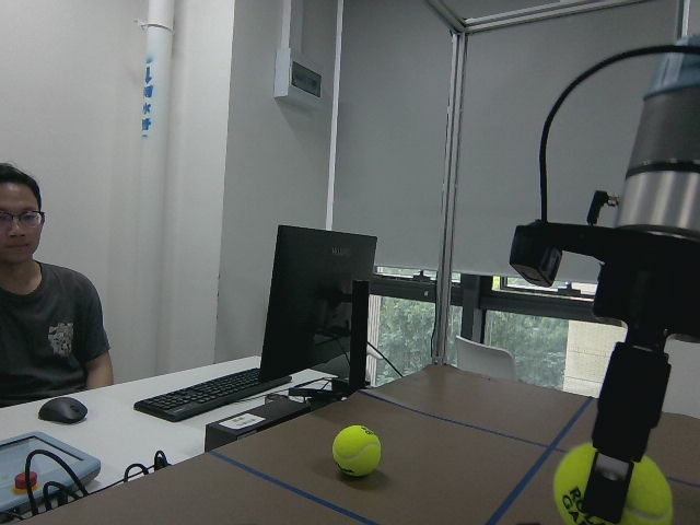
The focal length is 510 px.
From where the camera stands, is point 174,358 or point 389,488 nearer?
point 389,488

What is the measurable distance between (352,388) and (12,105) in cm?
204.1

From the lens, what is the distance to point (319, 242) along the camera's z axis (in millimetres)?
1150

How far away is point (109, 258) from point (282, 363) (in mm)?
1905

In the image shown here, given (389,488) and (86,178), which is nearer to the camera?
(389,488)

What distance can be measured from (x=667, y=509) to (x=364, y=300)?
0.923m

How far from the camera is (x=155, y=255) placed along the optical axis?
2.542 meters

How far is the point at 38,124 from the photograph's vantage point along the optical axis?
2.297 meters

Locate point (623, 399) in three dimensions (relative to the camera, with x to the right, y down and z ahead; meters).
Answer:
(0.156, 0.077, 0.288)

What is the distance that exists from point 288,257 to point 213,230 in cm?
147.9

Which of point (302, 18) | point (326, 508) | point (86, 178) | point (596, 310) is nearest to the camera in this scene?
point (596, 310)

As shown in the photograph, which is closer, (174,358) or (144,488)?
(144,488)

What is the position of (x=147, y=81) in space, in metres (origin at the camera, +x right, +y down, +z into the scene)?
(-0.979, -0.884, 2.447)

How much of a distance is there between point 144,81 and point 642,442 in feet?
8.757

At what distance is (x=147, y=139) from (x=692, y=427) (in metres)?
2.405

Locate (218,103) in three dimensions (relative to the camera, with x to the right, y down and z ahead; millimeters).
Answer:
(-623, -762, 2398)

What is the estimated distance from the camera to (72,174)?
8.008 feet

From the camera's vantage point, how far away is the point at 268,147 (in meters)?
2.605

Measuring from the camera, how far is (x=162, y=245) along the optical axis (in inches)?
101.48

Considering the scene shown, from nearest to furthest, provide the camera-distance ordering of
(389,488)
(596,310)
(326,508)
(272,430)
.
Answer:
(596,310), (326,508), (389,488), (272,430)

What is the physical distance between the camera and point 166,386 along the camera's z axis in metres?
1.395

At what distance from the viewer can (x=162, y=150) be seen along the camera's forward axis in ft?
8.206

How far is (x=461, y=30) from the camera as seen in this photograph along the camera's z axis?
136.5 cm
